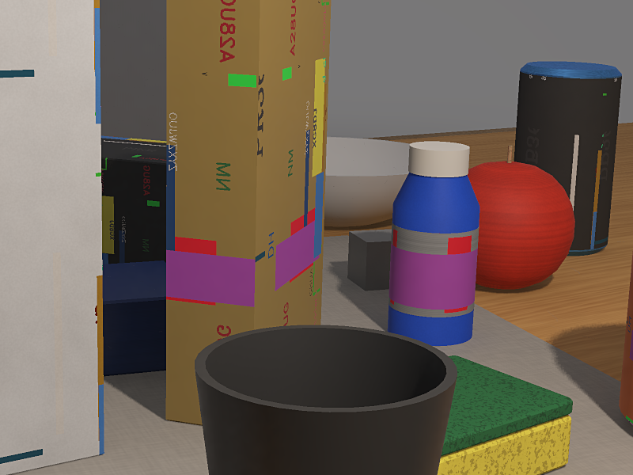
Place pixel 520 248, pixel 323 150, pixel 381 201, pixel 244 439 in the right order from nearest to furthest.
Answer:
pixel 244 439 < pixel 323 150 < pixel 520 248 < pixel 381 201

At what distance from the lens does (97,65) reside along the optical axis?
0.449 m

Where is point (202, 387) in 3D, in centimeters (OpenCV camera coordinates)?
(-3.0, 4.0, 33.4)

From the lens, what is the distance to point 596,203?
0.819 meters

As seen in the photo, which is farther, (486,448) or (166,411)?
(166,411)

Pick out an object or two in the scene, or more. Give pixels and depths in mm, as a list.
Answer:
- block (369,259): 719 mm
- bottle (434,247): 615 mm

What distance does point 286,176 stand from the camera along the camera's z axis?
52.0 cm

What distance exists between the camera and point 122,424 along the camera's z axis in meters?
0.515

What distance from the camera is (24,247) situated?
1.469ft

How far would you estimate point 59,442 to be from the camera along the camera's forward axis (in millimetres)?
472

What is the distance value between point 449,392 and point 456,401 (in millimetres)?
141

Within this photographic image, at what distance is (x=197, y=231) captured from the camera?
1.631ft

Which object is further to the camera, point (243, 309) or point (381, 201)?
point (381, 201)

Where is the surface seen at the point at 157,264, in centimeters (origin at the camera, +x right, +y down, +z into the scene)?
(-7.9, 1.4, 62.7)

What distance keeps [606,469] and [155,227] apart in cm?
32.4

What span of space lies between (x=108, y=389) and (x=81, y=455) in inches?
3.03

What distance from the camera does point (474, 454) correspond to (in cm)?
44.8

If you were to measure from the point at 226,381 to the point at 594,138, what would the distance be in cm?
49.8
